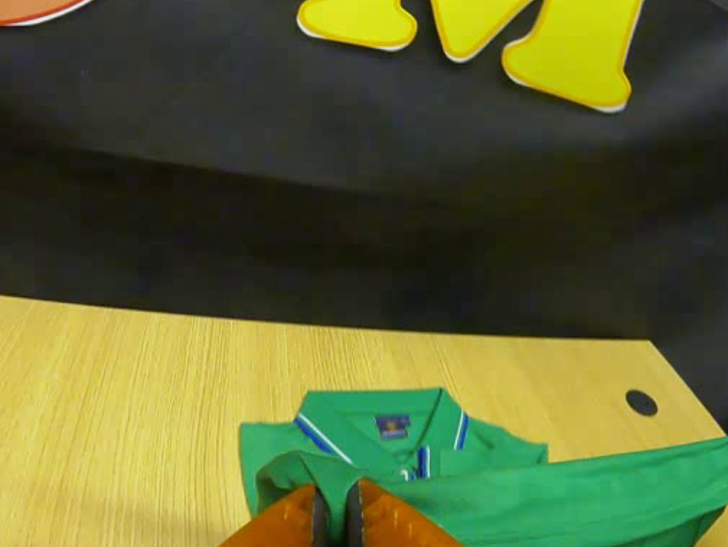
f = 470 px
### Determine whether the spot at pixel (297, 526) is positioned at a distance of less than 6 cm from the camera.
No.

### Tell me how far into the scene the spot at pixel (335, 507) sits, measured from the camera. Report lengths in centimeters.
12.2 cm.

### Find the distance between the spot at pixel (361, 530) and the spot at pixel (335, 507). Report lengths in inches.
0.7 in.

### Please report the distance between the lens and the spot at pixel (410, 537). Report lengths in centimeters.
10.2 cm.

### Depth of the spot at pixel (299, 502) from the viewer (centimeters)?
12.0 cm.

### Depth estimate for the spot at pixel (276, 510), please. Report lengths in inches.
4.5 in.

